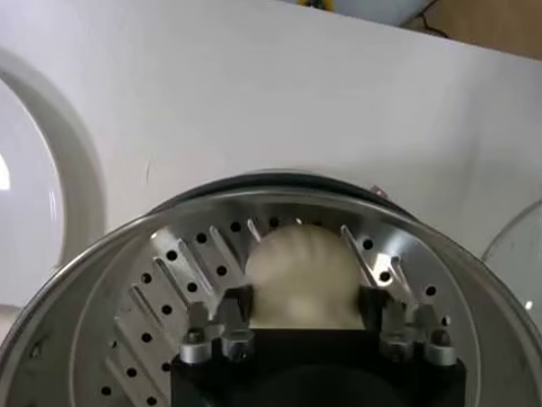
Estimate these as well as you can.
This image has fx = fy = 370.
From the lens, pixel (x=107, y=387) is about 262 mm away.
From the lens, pixel (x=178, y=53) is about 366 mm away.
From the lens, pixel (x=426, y=237) is about 170 mm away.
From the lens, pixel (x=479, y=308) is about 232 mm away.
From the lens, pixel (x=60, y=86) is about 372 mm away.
From the lens, the baozi at (x=301, y=267) is about 225 mm away.
